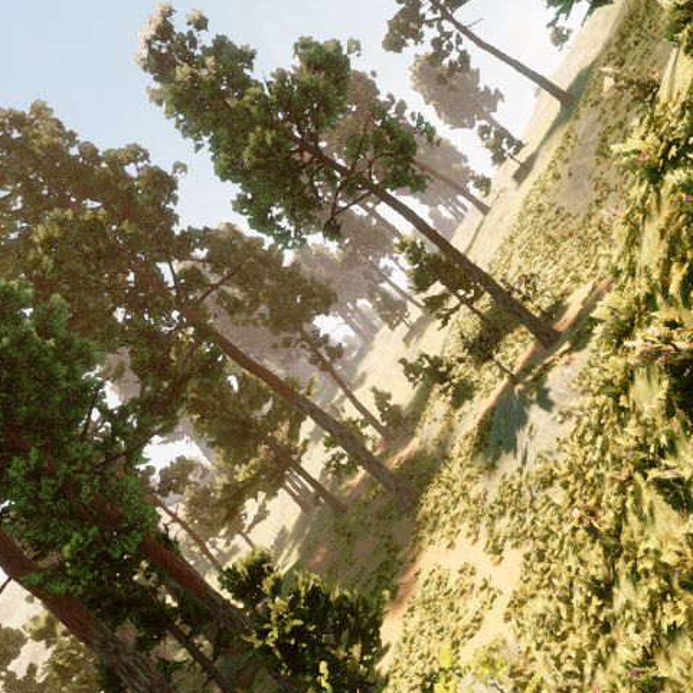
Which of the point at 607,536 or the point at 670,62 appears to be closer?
the point at 670,62

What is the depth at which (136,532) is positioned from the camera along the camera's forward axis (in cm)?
1410

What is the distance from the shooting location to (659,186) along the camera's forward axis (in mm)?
5284

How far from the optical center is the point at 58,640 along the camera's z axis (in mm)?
40293

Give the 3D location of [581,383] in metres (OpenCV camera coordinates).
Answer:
(7.30, 1.13, 13.99)

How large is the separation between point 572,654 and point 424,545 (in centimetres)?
1135

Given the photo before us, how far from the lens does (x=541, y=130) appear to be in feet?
161

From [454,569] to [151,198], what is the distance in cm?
2552

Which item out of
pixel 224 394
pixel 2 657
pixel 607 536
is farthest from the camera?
pixel 2 657

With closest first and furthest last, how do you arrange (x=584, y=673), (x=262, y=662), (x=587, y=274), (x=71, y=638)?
(x=584, y=673) < (x=262, y=662) < (x=587, y=274) < (x=71, y=638)

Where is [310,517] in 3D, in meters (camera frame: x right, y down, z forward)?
(-3.39, 16.72, 46.75)

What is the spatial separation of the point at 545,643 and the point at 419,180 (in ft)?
51.8

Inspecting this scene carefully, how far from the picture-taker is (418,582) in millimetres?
18298

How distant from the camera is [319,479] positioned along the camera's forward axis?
2540 inches

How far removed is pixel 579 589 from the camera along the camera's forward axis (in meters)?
9.48

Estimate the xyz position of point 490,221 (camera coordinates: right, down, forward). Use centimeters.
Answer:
(1434, -1248, 4421)

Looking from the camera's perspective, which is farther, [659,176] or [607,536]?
[607,536]

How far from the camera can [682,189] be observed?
4435mm

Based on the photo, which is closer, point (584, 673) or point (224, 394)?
point (584, 673)

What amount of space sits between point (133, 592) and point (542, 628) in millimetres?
16511

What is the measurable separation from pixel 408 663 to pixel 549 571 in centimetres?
612

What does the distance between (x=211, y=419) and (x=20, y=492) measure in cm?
1999

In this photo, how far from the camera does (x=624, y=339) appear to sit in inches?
288
